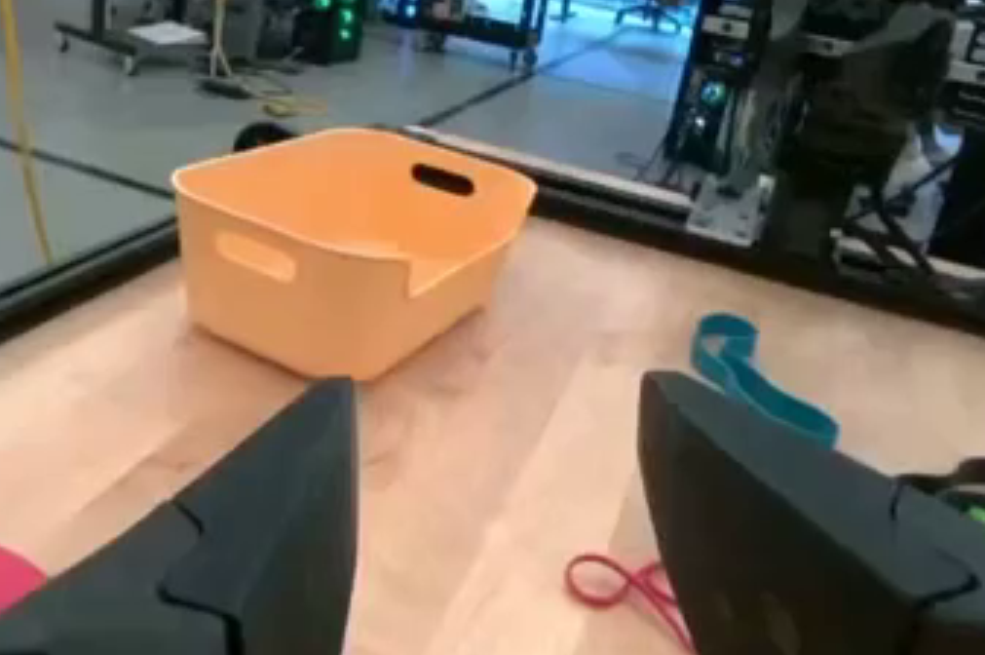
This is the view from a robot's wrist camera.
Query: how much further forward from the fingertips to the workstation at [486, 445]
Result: 28.0cm.
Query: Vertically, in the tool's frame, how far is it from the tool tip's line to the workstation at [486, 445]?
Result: Down: 18.3cm.
